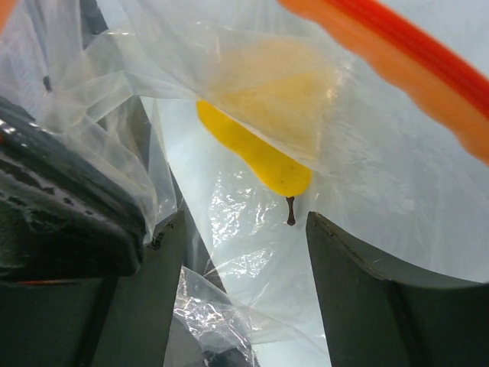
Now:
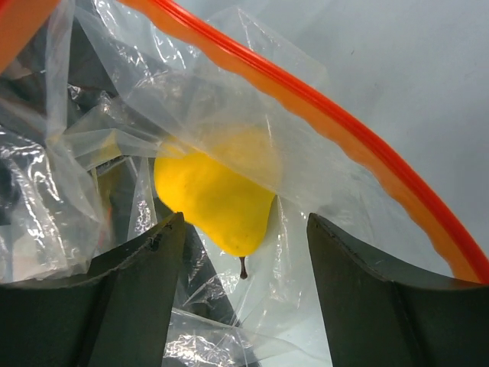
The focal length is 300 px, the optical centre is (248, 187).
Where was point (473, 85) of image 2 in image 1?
out of view
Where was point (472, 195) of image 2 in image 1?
out of view
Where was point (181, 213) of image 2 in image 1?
moved
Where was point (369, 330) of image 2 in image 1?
on the gripper
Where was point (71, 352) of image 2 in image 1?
on the gripper
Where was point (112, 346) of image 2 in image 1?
on the gripper
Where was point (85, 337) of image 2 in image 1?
on the gripper
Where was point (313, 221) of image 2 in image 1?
on the gripper
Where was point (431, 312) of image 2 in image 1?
on the gripper
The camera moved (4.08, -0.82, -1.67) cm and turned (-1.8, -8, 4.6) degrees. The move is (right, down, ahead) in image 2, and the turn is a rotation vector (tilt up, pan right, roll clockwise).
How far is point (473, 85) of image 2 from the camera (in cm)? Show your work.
Same point in image 1: out of view, so can't triangulate
Depth by eye ≈ 14.8 cm
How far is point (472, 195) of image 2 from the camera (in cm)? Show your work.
Same point in image 1: out of view, so can't triangulate
Depth by eye ≈ 14.8 cm
